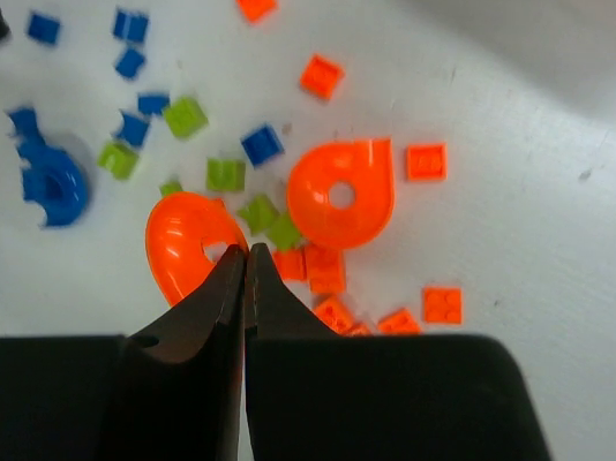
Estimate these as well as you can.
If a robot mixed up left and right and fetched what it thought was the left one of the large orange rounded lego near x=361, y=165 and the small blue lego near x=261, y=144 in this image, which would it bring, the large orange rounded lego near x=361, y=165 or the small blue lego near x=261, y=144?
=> the large orange rounded lego
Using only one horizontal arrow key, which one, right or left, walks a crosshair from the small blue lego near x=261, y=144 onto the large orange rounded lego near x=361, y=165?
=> right
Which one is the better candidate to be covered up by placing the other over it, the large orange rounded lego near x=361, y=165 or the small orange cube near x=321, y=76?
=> the small orange cube
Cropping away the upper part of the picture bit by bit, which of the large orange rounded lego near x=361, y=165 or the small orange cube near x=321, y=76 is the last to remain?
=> the large orange rounded lego
